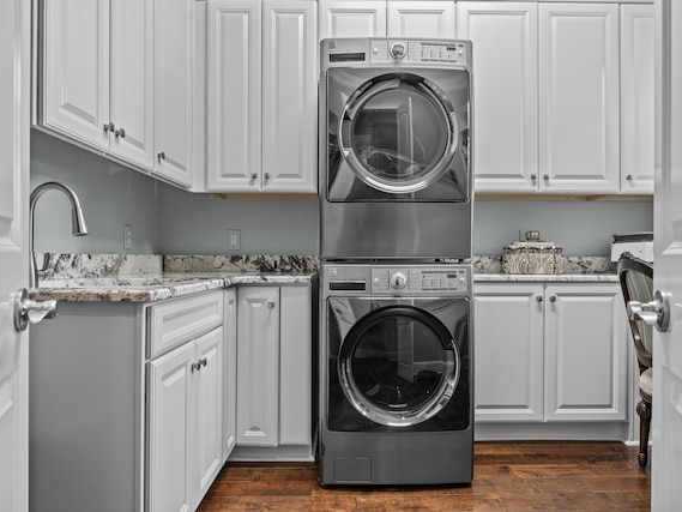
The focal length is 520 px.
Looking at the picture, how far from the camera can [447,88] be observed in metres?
2.21

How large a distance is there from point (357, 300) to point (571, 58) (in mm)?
1747

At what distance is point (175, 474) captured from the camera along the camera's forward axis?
1588 mm

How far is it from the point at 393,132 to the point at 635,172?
4.67ft

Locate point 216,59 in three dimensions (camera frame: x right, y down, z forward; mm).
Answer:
(-633, -1001, 2687)

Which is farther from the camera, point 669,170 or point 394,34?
point 394,34

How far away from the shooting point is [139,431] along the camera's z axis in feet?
4.43

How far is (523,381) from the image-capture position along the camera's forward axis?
262 cm

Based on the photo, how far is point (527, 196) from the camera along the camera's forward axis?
9.56ft

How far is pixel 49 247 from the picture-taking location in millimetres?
1876

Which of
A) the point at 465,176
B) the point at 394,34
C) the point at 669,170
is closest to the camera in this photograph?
the point at 669,170

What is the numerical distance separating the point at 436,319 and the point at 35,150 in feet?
5.28

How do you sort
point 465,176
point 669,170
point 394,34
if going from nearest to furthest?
1. point 669,170
2. point 465,176
3. point 394,34

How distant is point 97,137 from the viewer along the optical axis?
1634mm

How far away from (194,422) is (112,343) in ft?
1.87

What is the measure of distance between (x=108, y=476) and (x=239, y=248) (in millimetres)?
1829

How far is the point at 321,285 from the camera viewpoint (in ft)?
7.32

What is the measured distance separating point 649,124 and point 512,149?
28.7 inches

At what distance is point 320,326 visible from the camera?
2.25 metres

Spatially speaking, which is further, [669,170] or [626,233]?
[626,233]

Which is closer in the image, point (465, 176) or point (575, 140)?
point (465, 176)

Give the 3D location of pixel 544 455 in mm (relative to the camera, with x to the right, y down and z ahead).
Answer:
(990, 966, 2517)

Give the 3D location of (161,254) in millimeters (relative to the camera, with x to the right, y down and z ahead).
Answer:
(-1026, -7, 3025)
